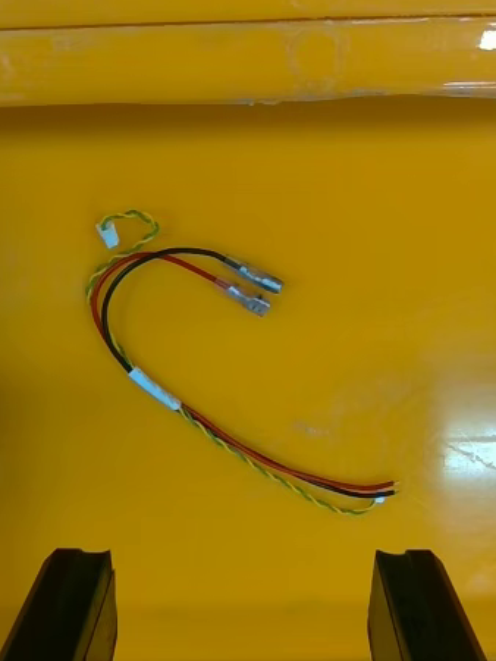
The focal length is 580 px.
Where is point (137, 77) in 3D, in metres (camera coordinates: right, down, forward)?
(-0.023, -0.054, 0.118)

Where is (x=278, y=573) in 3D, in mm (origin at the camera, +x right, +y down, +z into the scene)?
(14, 110, 271)

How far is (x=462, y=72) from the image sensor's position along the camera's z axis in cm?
11.8

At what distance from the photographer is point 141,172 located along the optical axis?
0.627ft

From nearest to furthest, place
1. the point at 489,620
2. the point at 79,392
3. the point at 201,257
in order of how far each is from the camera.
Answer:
the point at 201,257 < the point at 79,392 < the point at 489,620

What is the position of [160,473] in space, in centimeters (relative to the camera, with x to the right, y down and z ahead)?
(-3.6, 5.9, 24.6)

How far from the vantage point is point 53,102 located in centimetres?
12.1

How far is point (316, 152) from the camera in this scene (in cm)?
18.8

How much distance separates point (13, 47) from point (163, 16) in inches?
1.27

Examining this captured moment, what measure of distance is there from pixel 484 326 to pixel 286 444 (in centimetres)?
9.0

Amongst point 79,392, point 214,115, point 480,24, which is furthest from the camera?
point 79,392

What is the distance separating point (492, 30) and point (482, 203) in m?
0.089

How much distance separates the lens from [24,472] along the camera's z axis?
0.805ft

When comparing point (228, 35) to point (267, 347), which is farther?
point (267, 347)

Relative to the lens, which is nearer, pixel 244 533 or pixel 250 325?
pixel 250 325

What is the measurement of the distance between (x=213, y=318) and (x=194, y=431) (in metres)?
0.051

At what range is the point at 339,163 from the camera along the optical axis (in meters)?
0.190

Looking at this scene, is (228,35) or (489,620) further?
(489,620)

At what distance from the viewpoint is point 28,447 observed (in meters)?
0.240

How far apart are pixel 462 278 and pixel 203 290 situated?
9.4 centimetres

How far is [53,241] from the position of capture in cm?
20.1

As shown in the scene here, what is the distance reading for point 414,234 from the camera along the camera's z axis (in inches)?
7.92

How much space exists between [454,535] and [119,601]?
6.08 inches
